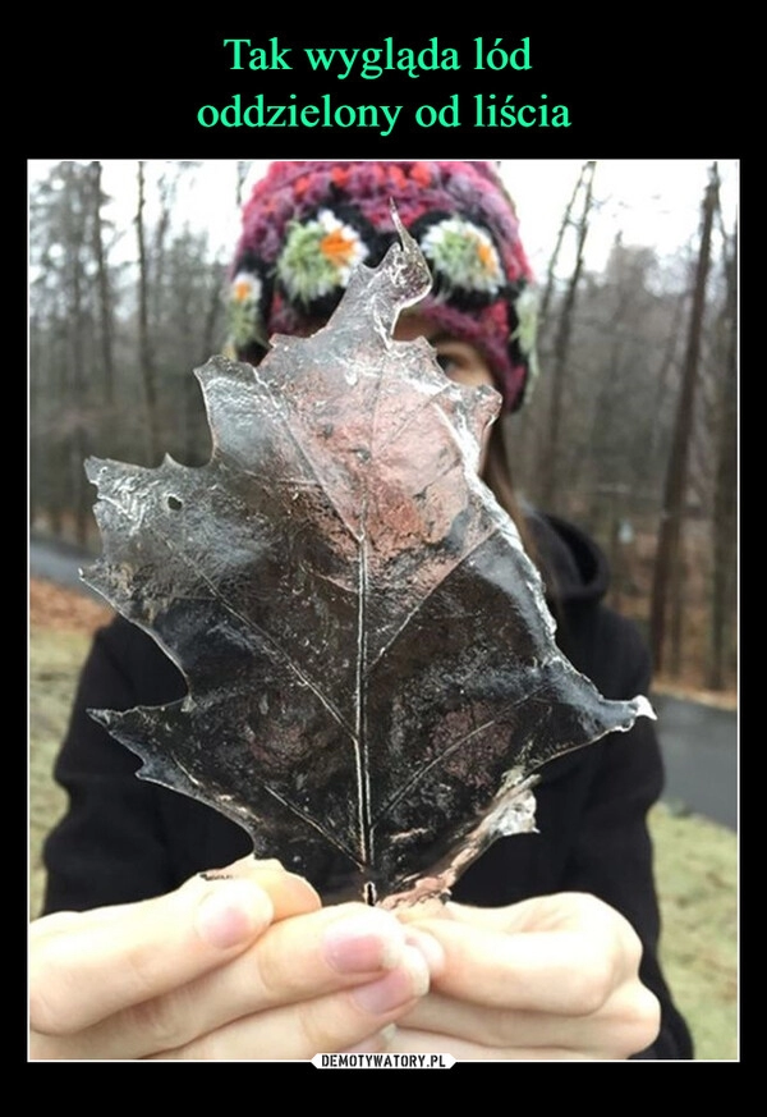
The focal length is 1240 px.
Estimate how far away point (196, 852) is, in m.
0.990
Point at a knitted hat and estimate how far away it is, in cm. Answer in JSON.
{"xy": [362, 230], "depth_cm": 87.8}
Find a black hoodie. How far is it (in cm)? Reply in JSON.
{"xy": [515, 868], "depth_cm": 99.4}
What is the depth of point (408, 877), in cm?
68.7
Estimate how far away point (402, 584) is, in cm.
66.0
